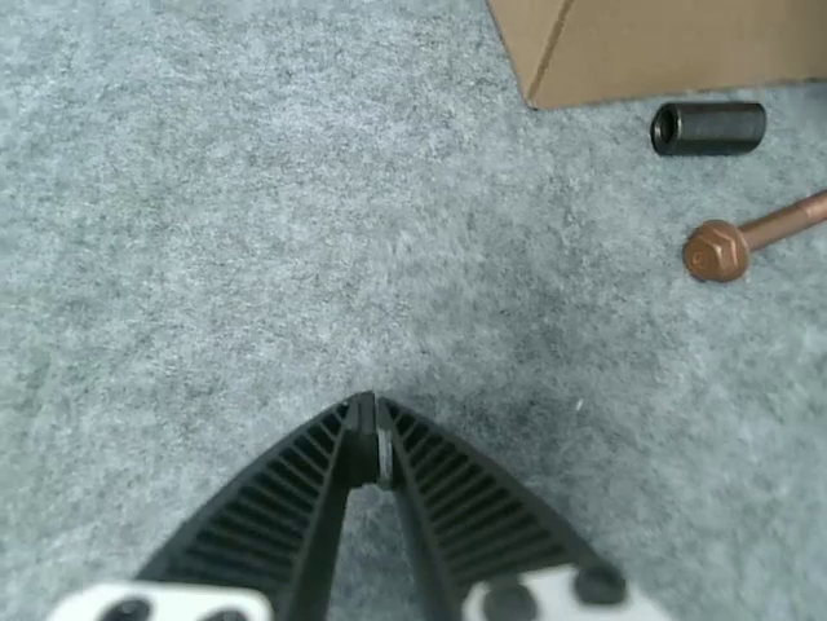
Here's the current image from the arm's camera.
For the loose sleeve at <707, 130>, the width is 0.018 meters.
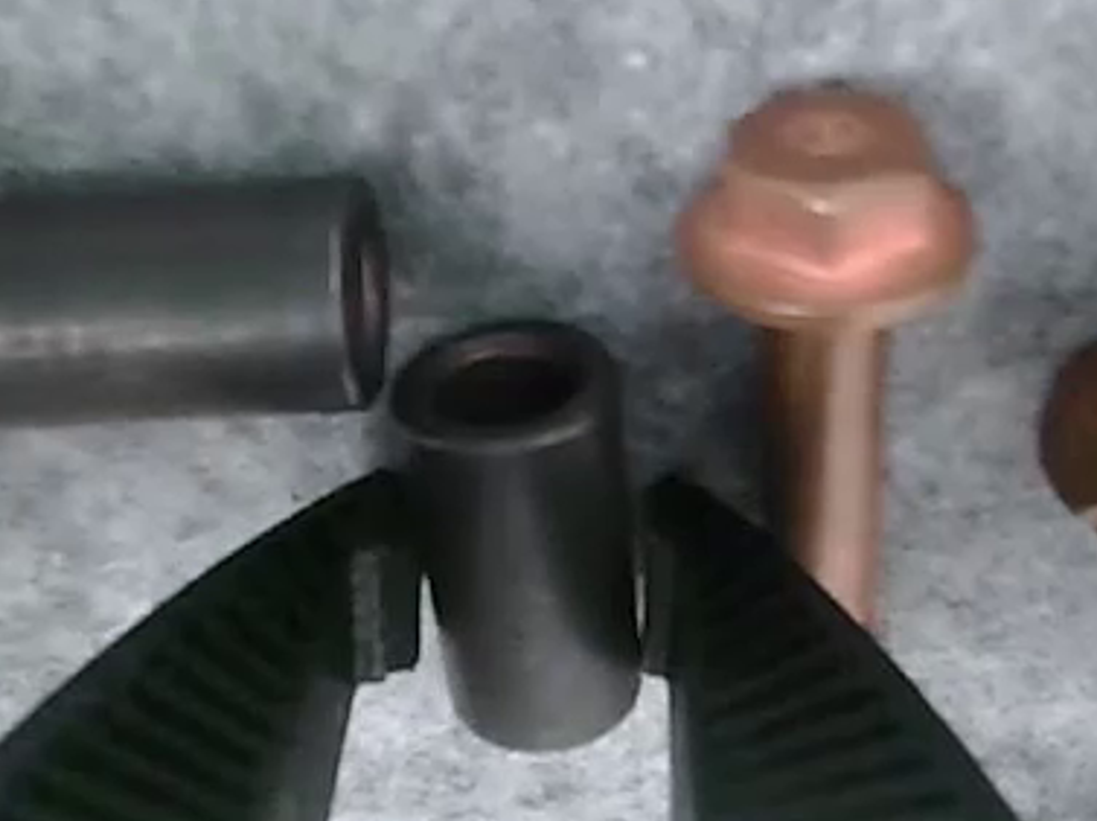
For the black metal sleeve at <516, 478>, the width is 0.017 meters.
